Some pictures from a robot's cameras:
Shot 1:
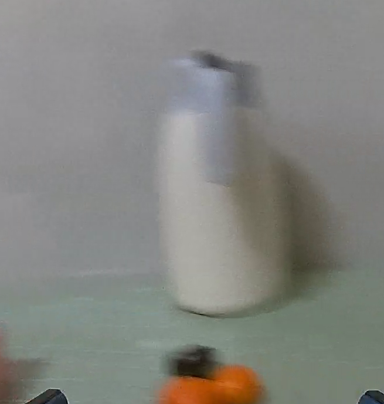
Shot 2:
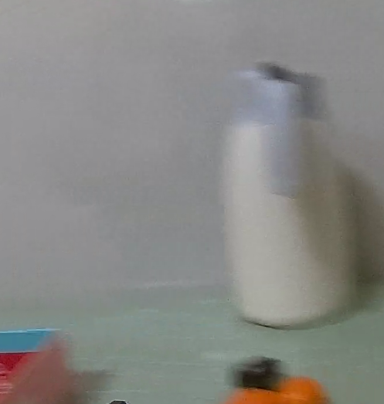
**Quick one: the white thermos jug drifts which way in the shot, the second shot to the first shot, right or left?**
left

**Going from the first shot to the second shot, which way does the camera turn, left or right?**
left

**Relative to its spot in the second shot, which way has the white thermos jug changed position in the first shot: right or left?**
left

